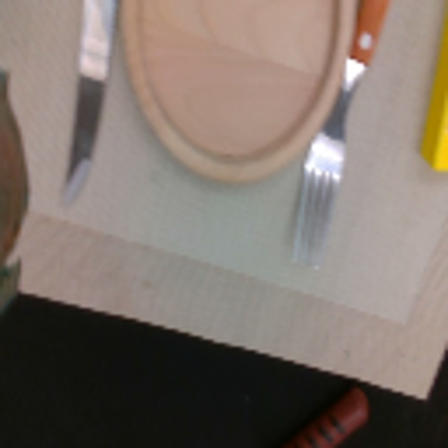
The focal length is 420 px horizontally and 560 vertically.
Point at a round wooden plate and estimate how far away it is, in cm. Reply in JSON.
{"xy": [236, 92], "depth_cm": 26.1}
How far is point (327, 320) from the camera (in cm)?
31.7
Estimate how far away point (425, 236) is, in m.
0.30
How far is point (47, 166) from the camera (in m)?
0.29
